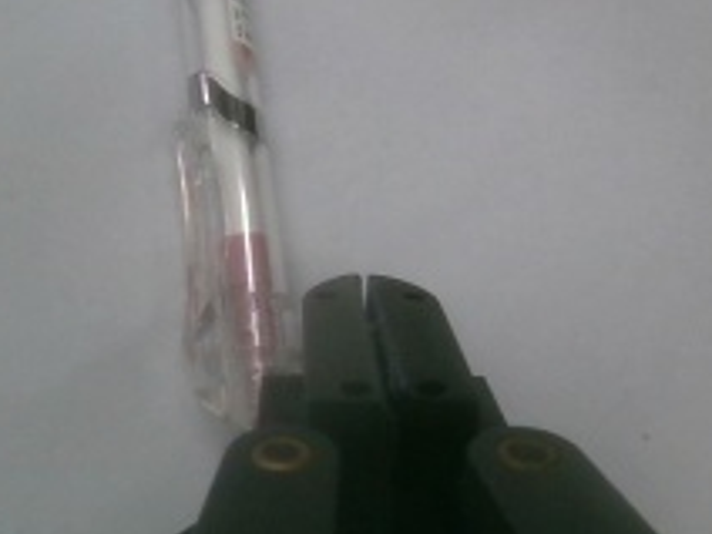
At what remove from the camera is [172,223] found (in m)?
0.12

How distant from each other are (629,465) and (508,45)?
0.08 meters

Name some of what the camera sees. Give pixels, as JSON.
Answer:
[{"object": "clear pen", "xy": [230, 206]}]

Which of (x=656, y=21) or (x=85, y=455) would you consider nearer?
(x=85, y=455)

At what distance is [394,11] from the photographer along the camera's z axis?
0.14m

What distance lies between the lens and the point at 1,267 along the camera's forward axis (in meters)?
0.11

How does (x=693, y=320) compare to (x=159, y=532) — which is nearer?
(x=159, y=532)

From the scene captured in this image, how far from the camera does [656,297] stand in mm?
129

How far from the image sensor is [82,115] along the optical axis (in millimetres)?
119

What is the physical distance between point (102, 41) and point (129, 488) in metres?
0.07

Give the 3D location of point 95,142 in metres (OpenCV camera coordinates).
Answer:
(-0.043, -0.020, 0.118)

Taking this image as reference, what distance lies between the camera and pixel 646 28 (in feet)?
0.49

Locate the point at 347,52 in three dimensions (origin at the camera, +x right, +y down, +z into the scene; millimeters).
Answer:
(-2, -39, 134)

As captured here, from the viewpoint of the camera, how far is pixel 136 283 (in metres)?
0.11

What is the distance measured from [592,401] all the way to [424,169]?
1.87 inches

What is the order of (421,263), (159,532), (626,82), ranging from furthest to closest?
1. (626,82)
2. (421,263)
3. (159,532)

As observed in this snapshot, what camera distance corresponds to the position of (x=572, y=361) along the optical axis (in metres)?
0.12
